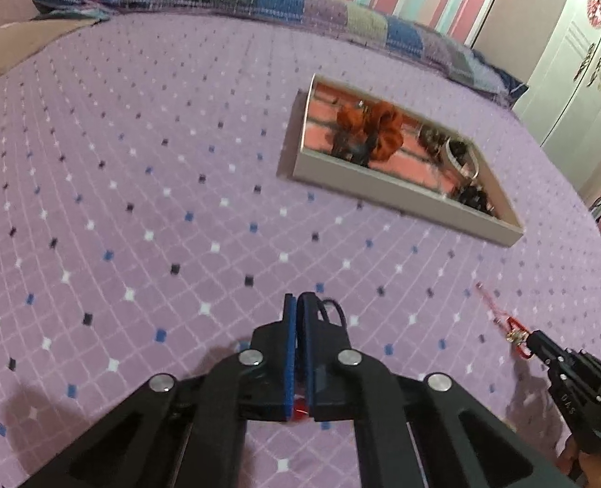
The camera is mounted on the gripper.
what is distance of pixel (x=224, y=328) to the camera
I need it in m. 0.180 m from the camera.
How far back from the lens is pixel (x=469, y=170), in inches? Looks like 16.4 in.
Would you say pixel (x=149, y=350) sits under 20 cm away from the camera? Yes
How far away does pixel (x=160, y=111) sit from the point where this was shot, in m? 0.309 m from the camera.
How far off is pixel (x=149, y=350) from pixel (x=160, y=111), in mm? 293 mm or so.
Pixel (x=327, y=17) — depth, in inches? That's 30.9 in.
